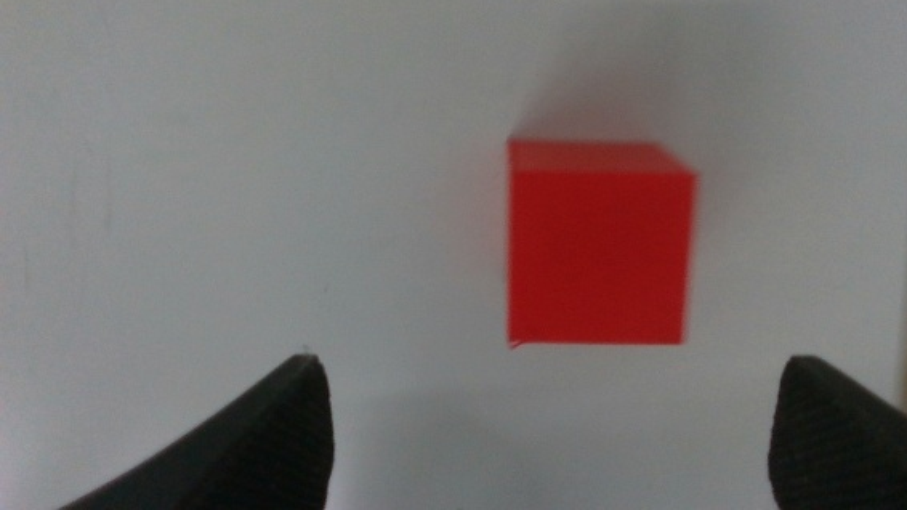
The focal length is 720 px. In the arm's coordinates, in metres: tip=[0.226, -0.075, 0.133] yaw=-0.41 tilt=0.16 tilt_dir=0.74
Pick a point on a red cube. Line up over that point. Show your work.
Red cube: at (598, 242)
Spot straight below the gripper: (517, 292)
Error right in the image: about 0.021 m
Error up in the image: about 0.014 m
Image right, in the arm's axes = (cos(yaw), sin(yaw)) = (cos(-0.41), sin(-0.41)) = (0.917, -0.399)
Image up, in the arm's axes = (-sin(yaw), cos(yaw)) = (0.399, 0.917)
Move = error right * image right + error up * image up = 0.021 * (0.917, -0.399) + 0.014 * (0.399, 0.917) = (0.025, 0.004) m
Goal = tip + move = (0.226, -0.075) + (0.025, 0.004) = (0.251, -0.071) m
Distance to move = sqrt(0.025^2 + 0.004^2) = 0.025 m
Lined up before the move (within 0.02 m)? 0.025 >= 0.02, so no
